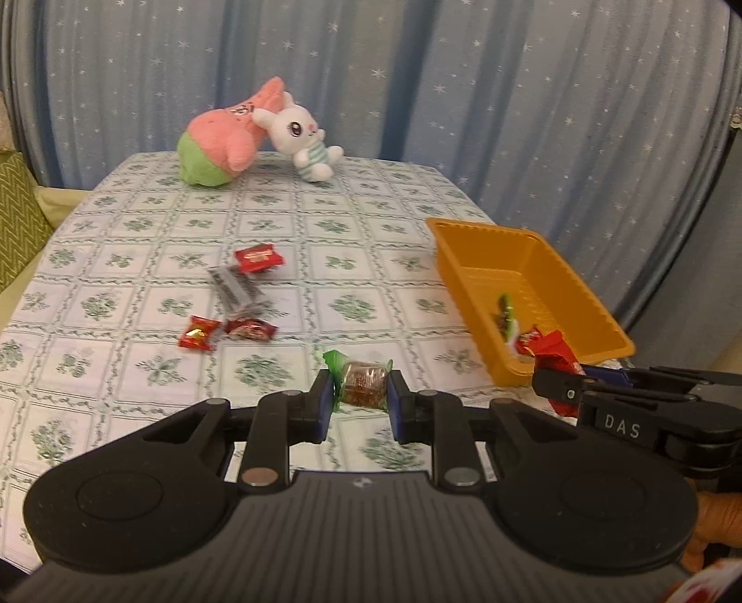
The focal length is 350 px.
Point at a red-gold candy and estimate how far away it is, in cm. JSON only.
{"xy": [253, 329], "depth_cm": 32.7}
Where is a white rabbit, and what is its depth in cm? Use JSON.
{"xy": [295, 135], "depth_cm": 57.0}
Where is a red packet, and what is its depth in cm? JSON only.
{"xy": [197, 336], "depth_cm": 30.2}
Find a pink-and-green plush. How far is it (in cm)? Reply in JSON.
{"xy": [220, 143], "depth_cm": 50.6}
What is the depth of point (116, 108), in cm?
77.2
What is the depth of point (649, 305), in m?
0.990
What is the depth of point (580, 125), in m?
0.754
